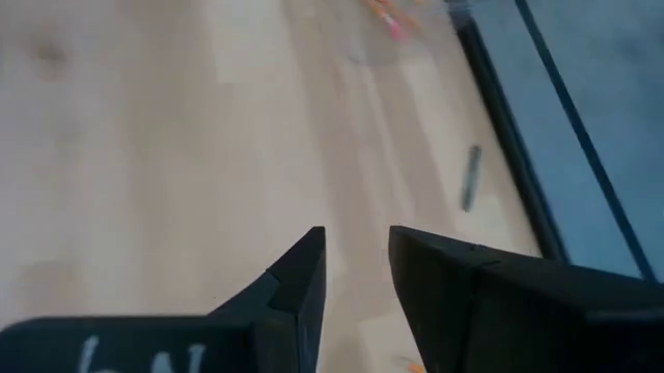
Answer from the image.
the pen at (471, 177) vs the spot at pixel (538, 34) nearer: pen at (471, 177)
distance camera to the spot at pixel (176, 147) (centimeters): 35.2
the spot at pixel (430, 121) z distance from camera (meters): 0.422
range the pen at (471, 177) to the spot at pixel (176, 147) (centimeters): 34.0
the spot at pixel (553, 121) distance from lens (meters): 1.654
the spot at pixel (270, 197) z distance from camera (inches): 14.0
